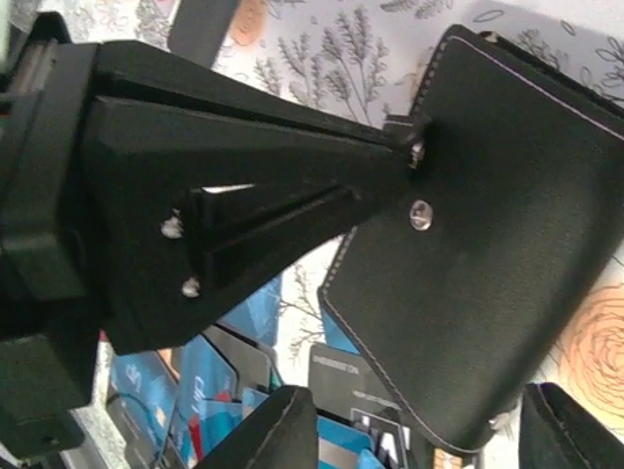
Of point column 447, row 232 and point column 16, row 113, which is a longer way from the camera?
point column 447, row 232
Of point column 621, row 138 and point column 512, row 21, which is a longer way from the camera?
point column 512, row 21
Camera-to-point column 494, row 403 range, in m?
roughly 0.155 m
If I drew a straight line from point column 229, row 125 to point column 512, row 21, how long would it be, in m?
roughly 0.088 m
